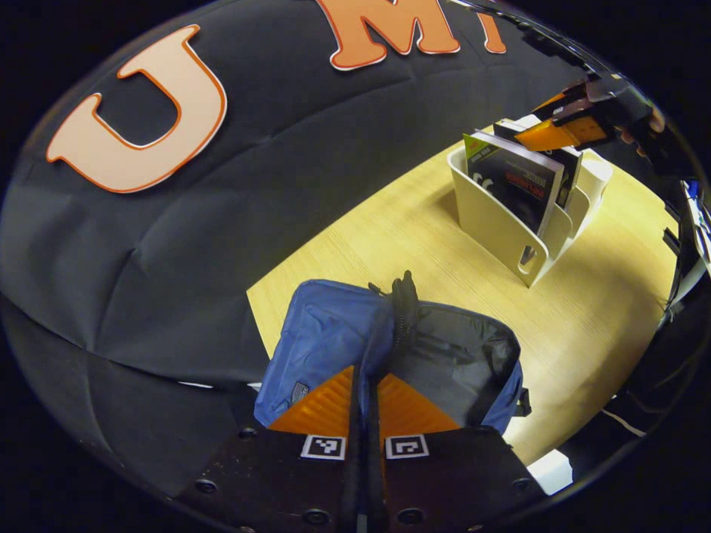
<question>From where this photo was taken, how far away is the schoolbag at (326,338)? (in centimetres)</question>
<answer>That's 38.1 centimetres.</answer>
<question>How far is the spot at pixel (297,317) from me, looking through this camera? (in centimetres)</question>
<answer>It's about 40.5 centimetres away.</answer>
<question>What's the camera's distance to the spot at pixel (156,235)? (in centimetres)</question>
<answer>Depth: 36.6 centimetres.</answer>
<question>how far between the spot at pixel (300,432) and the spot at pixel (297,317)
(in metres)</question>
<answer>0.345 metres</answer>
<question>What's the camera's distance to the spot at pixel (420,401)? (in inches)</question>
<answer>I'd estimate 3.7 inches.</answer>
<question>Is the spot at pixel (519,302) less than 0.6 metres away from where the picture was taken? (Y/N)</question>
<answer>Y.</answer>
